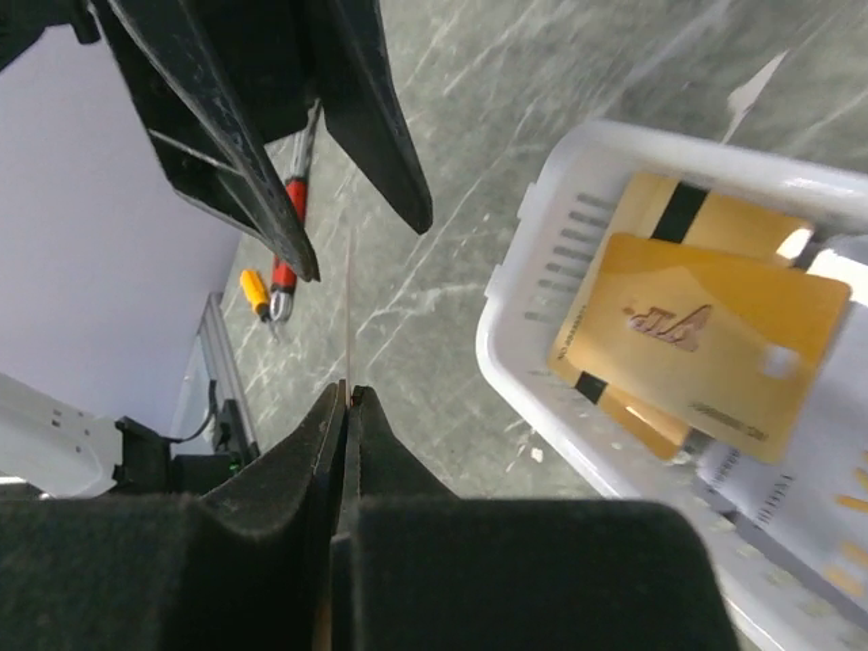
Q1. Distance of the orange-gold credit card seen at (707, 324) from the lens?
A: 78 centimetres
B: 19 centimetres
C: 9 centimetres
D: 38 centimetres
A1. B

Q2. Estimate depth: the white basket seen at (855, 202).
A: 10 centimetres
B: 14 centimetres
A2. B

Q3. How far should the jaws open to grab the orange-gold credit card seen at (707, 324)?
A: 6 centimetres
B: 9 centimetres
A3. A

